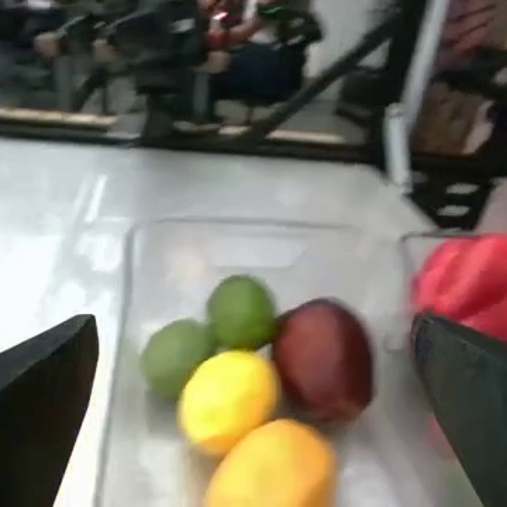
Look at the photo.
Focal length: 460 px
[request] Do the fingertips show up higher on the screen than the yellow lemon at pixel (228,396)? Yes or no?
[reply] yes
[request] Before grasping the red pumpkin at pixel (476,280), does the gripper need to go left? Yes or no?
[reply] no
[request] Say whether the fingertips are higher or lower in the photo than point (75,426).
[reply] higher
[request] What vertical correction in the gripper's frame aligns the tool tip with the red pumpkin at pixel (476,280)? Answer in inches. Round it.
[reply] down: 2in
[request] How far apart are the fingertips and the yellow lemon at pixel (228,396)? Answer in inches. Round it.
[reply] 6in
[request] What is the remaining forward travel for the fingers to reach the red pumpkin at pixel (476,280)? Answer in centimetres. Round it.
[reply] 15cm
